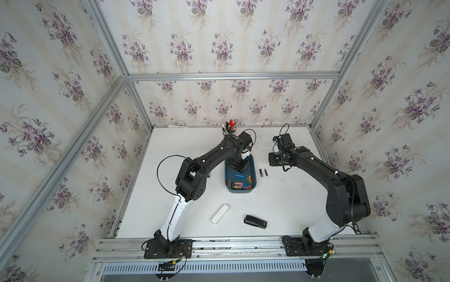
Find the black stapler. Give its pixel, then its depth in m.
(249, 219), 0.797 m
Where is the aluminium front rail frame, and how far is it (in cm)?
(356, 258), 75.9 cm
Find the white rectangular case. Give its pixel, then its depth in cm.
(223, 210), 82.7 cm
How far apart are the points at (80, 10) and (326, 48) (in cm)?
111.4
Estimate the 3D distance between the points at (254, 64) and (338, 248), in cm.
98.4
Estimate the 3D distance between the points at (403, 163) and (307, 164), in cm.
43.0
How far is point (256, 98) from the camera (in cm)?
111.3
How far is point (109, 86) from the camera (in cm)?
85.2
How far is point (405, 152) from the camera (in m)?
0.674
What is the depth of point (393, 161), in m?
0.718
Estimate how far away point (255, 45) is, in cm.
87.5
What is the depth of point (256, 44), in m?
0.875
